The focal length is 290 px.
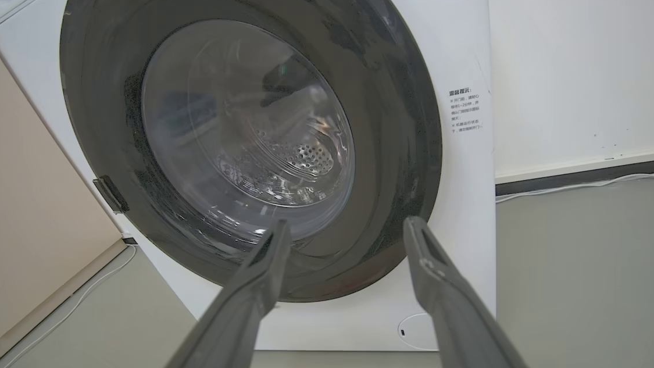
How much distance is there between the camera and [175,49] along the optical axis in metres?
0.300

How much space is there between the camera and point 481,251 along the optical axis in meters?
0.341

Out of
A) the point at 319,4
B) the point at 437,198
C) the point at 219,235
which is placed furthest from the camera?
the point at 219,235

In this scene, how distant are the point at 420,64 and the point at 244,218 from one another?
0.324m

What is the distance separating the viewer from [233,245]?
43.5cm

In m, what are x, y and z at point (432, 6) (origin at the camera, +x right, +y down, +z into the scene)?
(0.090, -0.151, 0.229)

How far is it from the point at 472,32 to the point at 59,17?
42.9cm

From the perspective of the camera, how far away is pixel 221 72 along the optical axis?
338mm

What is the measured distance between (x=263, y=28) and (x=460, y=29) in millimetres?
179

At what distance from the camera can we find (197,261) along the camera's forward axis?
444 mm

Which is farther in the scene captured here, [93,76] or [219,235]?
[219,235]

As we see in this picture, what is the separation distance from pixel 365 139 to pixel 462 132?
0.318ft

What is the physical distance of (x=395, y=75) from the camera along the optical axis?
243 millimetres

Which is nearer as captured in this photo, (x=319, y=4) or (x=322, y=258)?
(x=319, y=4)

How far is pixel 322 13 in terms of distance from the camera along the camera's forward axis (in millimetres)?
232

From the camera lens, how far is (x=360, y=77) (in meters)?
0.252

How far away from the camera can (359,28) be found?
9.11 inches

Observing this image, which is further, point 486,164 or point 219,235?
point 219,235

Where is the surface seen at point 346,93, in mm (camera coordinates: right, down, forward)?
(20, -85, 266)

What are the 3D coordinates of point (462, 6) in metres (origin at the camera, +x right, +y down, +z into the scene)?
(0.114, -0.149, 0.224)

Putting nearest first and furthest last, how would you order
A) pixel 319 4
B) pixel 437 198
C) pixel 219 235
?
pixel 319 4 < pixel 437 198 < pixel 219 235

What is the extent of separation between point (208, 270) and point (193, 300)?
0.436 feet

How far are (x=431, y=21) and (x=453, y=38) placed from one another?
0.024 metres
